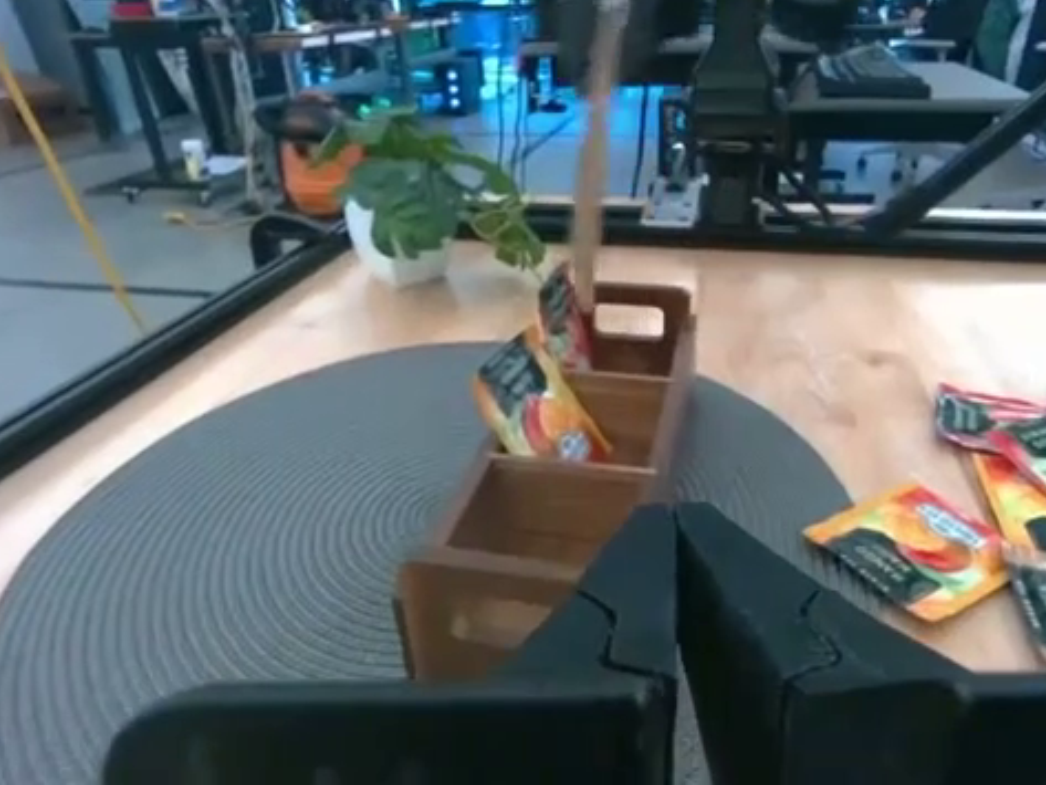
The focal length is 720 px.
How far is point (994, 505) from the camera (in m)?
0.330
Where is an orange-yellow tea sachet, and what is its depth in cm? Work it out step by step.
Location: (925, 551)
Edges: (855, 509), (989, 594)
Apparent size = sqrt((989 - 855)**2 + (594 - 509)**2) = 159 px
Real size ~ 6.3 cm
Depth = focal length * real size / apparent size = 720 * 6.3 / 159 = 28.5 cm
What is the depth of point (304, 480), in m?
0.358
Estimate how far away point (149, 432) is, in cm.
40.2
